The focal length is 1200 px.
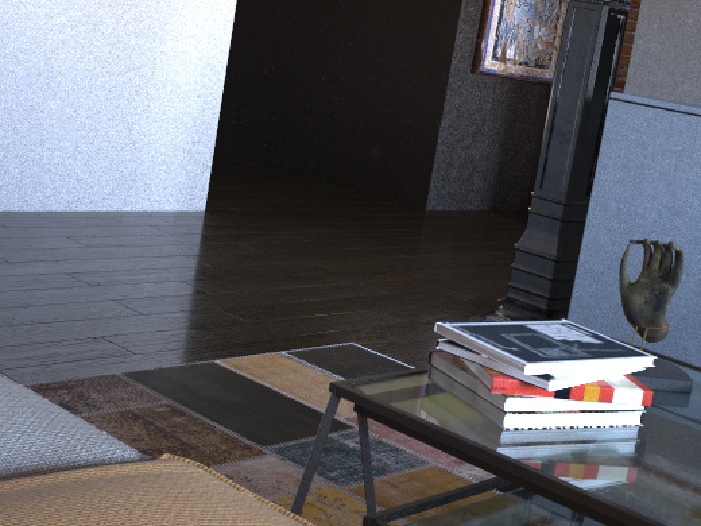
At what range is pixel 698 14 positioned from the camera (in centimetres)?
565

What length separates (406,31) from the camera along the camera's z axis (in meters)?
6.40

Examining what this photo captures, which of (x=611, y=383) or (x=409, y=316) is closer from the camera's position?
(x=611, y=383)

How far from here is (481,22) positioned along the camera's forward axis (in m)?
6.26

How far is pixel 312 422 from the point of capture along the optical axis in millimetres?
2733

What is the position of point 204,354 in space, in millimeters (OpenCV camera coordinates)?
(-376, 234, 3158)

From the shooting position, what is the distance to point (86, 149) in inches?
186

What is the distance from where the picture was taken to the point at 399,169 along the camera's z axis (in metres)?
6.46

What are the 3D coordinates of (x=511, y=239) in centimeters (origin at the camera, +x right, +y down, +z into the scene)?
(79, -12, 586)

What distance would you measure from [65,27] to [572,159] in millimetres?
2019

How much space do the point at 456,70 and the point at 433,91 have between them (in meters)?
0.16

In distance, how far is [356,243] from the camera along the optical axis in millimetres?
5069

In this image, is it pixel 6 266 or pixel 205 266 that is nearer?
pixel 6 266

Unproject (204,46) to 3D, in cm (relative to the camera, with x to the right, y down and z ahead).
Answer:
(-61, -90, 501)

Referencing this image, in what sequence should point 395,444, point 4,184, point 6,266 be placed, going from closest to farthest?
point 395,444
point 6,266
point 4,184

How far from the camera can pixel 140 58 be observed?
15.7 feet

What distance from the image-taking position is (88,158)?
187 inches

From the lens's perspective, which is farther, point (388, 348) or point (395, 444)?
point (388, 348)

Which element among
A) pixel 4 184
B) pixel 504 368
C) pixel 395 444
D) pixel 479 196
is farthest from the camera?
pixel 479 196

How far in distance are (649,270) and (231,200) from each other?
3.73 metres

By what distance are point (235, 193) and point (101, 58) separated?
133 cm

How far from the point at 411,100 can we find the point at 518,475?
16.6ft

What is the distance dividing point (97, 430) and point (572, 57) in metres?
2.53
